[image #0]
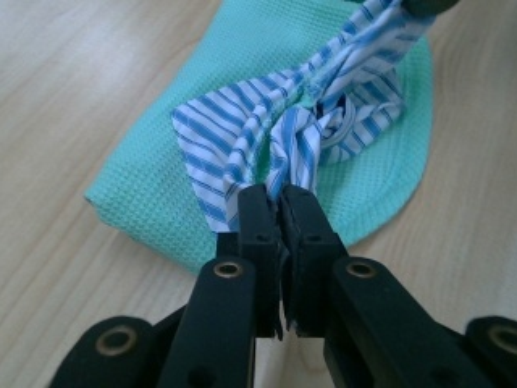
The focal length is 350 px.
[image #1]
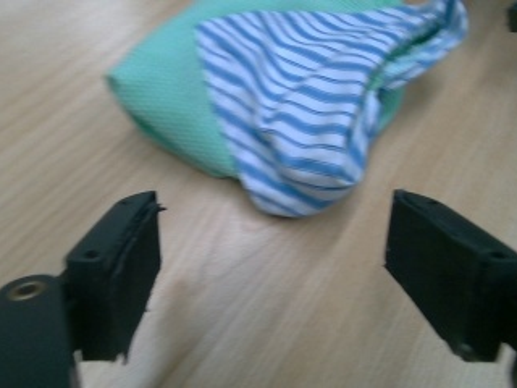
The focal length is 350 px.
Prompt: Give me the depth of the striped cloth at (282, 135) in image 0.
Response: It's about 4.9 inches away.

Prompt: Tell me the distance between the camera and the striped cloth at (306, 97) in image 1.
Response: It's 6.0 inches away.

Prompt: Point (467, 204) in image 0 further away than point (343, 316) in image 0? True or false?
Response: true

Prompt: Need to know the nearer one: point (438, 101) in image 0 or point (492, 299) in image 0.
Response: Point (492, 299) in image 0.

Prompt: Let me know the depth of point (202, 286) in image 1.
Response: Point (202, 286) in image 1 sits about 5.2 inches away.

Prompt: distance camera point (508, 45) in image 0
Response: Roughly 7.5 inches from the viewpoint.

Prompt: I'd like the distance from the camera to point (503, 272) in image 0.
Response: Point (503, 272) in image 0 sits about 5.6 inches away.

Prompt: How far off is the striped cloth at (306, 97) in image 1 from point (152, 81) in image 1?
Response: It comes to 2.7 inches.

